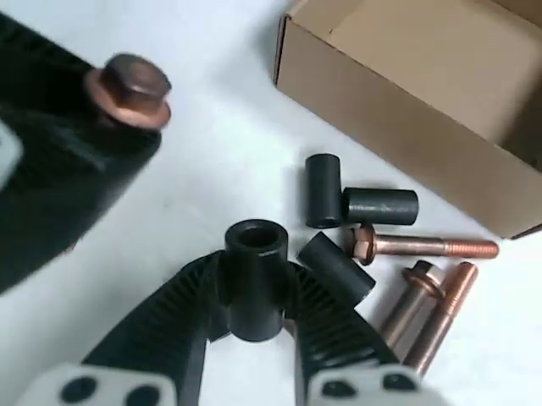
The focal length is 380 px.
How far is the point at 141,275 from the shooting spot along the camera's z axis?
0.635 feet

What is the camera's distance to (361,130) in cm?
21.9

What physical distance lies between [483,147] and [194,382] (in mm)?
161

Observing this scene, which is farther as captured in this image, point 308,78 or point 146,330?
point 308,78

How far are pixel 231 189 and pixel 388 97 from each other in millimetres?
94

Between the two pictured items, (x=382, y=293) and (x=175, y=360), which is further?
(x=382, y=293)

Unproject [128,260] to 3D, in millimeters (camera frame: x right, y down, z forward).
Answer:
(-77, 29, 195)

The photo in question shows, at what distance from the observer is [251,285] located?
123 mm

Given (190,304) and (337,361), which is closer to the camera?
(337,361)

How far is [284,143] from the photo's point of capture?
220mm

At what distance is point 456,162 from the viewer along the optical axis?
196 mm

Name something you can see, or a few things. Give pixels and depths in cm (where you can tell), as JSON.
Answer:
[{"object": "bolt", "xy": [131, 87]}, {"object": "black sleeve", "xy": [255, 276], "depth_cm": 12.1}]

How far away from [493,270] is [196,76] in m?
0.20

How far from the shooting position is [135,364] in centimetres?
8.1

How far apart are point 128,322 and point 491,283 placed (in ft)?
0.61

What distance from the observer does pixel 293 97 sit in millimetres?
231

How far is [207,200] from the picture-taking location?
20.5cm

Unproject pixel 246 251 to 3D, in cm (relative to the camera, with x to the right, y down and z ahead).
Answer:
(-1.0, 1.5, 11.8)
